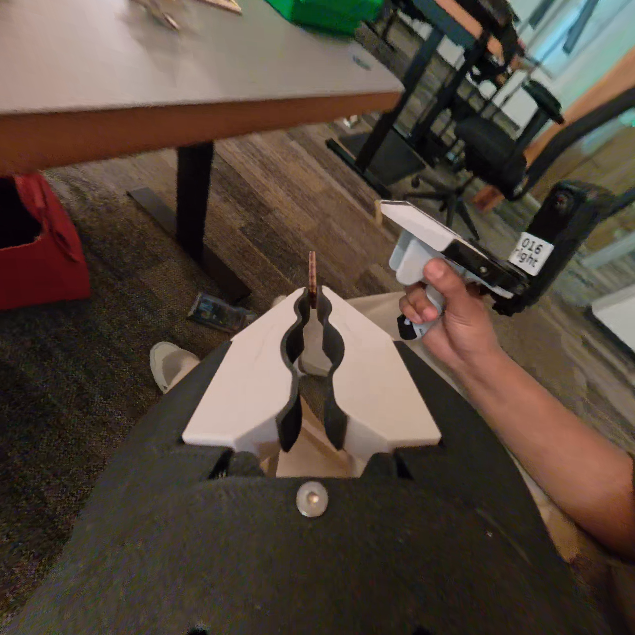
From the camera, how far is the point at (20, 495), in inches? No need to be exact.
22in.
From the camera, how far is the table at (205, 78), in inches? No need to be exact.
8in.
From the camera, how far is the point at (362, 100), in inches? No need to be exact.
14in.
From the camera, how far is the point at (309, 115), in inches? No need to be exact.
12in.
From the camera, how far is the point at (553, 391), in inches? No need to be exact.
61in.
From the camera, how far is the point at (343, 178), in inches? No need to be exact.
66in.
